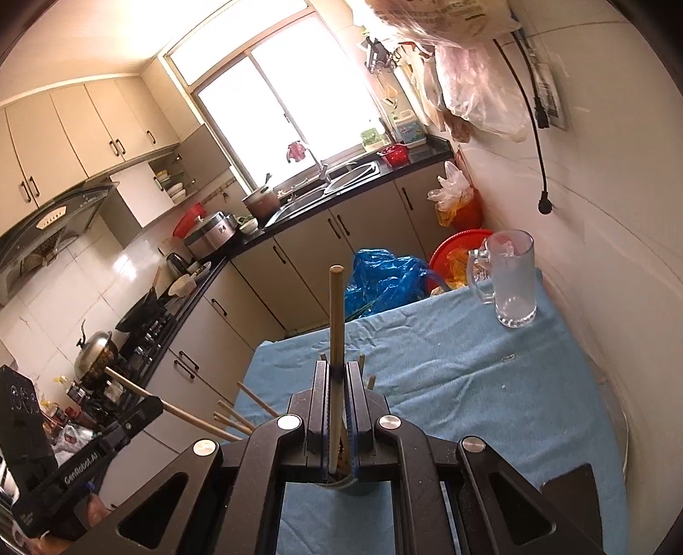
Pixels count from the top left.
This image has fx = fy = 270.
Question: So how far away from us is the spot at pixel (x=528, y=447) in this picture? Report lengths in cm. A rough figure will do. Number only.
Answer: 24

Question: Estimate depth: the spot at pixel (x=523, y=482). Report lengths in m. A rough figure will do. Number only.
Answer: 0.04

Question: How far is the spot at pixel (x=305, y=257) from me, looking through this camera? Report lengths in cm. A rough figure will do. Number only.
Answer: 157

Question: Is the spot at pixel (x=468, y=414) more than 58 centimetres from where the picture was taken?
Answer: no

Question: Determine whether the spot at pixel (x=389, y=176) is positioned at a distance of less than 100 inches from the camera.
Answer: yes

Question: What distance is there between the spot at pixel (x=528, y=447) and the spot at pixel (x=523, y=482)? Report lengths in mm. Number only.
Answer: 321

